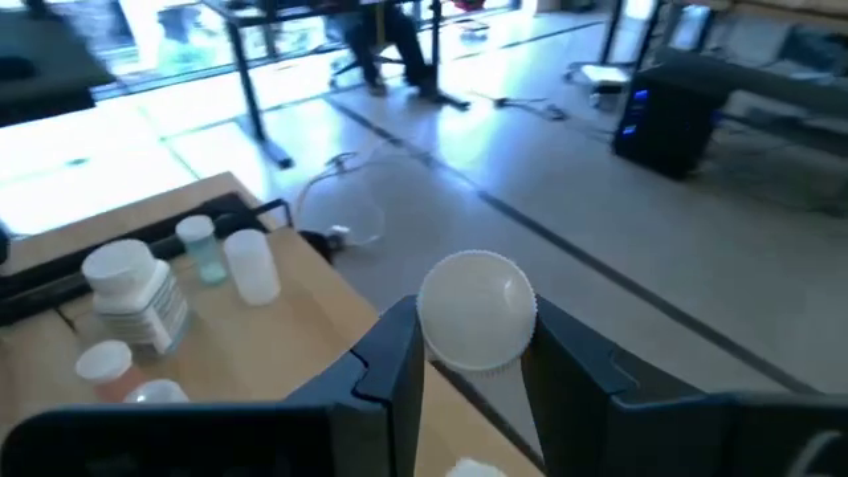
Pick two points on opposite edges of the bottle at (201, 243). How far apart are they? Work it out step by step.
Physical span: about 6.1 cm
Opposite edges: (189, 218), (221, 281)
Apparent span = sqrt((221 - 189)^2 + (281 - 218)^2) = 71 px
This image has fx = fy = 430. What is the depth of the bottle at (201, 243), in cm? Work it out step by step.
Depth = focal length * physical span / apparent span = 430 * 6.1 / 71 = 36.9 cm
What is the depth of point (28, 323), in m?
0.514
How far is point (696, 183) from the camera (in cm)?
239.7
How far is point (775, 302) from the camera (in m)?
1.718
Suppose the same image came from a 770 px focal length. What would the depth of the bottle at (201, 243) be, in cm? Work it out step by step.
Depth = focal length * physical span / apparent span = 770 * 6.1 / 71 = 66.2 cm
